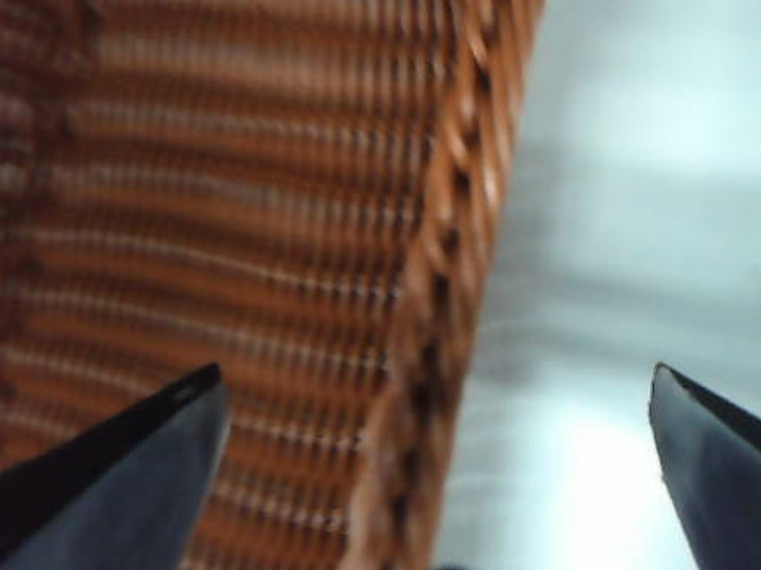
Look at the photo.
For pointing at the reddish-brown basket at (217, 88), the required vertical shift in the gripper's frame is up.
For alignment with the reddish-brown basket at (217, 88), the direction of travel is left.
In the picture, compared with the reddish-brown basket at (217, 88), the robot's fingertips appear lower.
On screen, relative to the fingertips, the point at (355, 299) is higher.
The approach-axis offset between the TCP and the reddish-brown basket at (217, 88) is 0.11 m.
